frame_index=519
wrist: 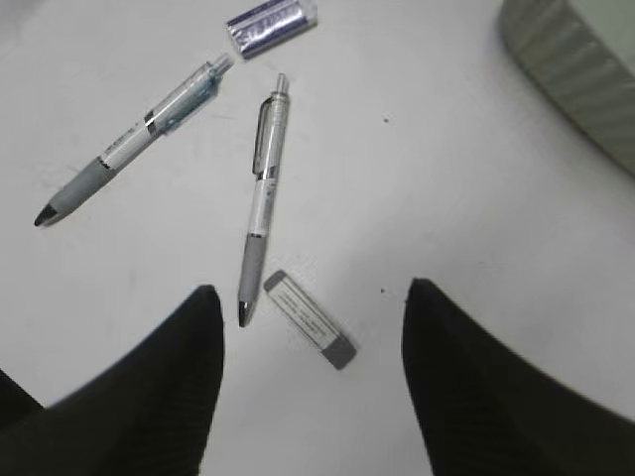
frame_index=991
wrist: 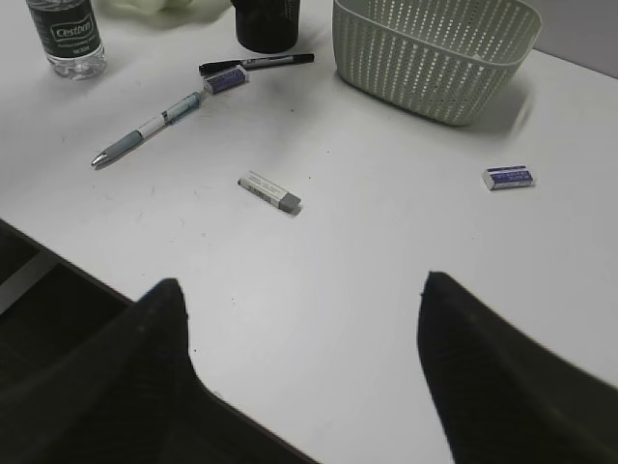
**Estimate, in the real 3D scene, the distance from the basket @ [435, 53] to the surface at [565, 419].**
43.0 centimetres.

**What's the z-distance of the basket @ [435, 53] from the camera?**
44.7 centimetres.

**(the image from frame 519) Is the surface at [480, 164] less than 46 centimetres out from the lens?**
Yes.

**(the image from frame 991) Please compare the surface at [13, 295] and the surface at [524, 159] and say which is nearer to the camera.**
The surface at [524, 159].

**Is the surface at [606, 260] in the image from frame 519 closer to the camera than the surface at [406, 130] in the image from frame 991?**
Yes.

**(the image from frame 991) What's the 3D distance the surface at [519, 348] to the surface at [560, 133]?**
50.9 centimetres.

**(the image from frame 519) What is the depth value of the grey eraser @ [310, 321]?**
26.8 centimetres.

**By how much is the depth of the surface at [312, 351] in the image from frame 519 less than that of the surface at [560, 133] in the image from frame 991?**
24.3 centimetres.

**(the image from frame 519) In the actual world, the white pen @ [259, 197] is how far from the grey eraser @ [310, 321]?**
7.4 centimetres.

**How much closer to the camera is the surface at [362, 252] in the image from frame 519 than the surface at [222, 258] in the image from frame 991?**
11.0 centimetres.

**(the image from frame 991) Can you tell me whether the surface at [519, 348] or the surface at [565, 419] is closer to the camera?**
The surface at [565, 419].

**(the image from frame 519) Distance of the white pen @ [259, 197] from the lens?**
27.2 centimetres.

